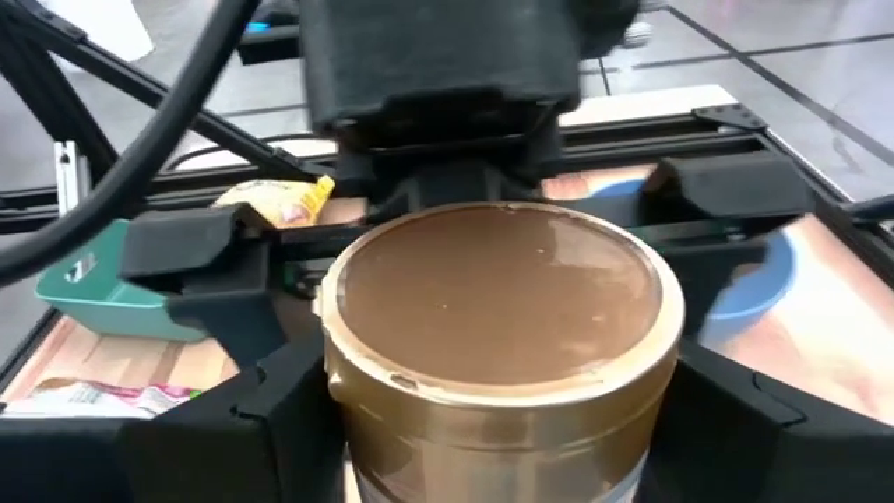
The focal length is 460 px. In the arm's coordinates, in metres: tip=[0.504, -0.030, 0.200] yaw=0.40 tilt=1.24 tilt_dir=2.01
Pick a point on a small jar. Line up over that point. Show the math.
Small jar: pixel (500, 305)
Spot straight below the gripper: (491, 332)
Gap right in the image ≈ 0.001 m
Gap up in the image ≈ -0.020 m (as if seen from straight overhead; perspective puts the point's pixel above the landing spot)
Image right, in the arm's axes = (cos(yaw), sin(yaw)) = (cos(0.40), sin(0.40)) = (0.921, 0.389)
Image up, in the arm's axes = (-sin(yaw), cos(yaw)) = (-0.389, 0.921)
Move = gap right × image right + gap up × image up = 0.001 × (0.921, 0.389) + (-0.020) × (-0.389, 0.921) = (0.009, -0.018) m
Goal = tip + move = (0.504, -0.030) + (0.009, -0.018) = (0.513, -0.048) m
Distance to move = √(0.009² + (-0.018)²) = 0.02012 m
Lined up already (within 0.02 m)? 0.02012 ≥ 0.02, so no
